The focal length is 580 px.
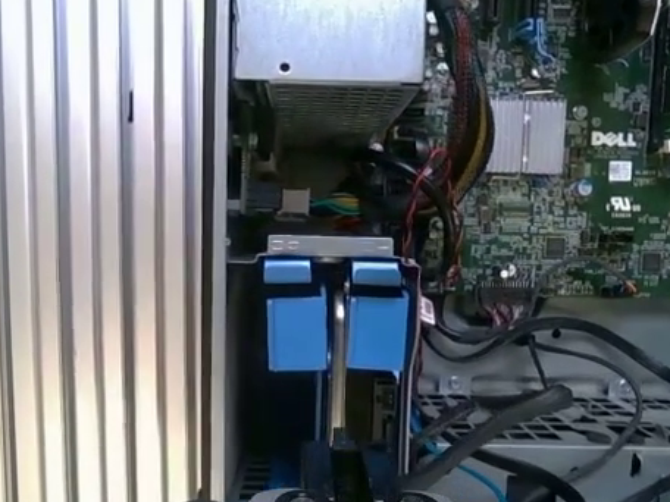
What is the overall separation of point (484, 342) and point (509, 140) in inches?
4.75

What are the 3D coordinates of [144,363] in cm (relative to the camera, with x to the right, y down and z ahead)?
(-11.7, 6.9, 34.9)

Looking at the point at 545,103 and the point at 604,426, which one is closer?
the point at 604,426

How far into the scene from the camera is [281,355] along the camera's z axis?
20.3 cm

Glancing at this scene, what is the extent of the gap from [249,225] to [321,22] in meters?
0.08

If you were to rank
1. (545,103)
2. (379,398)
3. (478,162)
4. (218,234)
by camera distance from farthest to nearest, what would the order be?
(545,103) → (478,162) → (379,398) → (218,234)

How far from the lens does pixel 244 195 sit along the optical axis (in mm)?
215

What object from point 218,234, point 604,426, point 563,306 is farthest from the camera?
point 563,306

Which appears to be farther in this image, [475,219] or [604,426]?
[475,219]

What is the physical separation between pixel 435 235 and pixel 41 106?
0.805 ft

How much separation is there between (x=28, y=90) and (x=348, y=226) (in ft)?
0.71

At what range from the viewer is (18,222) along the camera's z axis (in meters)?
0.34

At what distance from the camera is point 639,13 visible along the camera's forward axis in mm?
284

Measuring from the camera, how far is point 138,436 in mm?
348

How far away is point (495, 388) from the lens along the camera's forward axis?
1.189 ft

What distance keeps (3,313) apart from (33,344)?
0.03m

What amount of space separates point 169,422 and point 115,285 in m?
0.09

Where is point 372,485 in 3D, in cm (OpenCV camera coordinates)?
(0.8, 4.9, 12.0)

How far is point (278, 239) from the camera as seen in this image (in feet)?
0.67

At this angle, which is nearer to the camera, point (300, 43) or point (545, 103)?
point (300, 43)

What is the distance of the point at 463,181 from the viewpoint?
28.7 centimetres

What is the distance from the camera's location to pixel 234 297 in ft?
0.68

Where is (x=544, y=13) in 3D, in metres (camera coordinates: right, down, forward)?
(0.118, -0.134, 0.346)
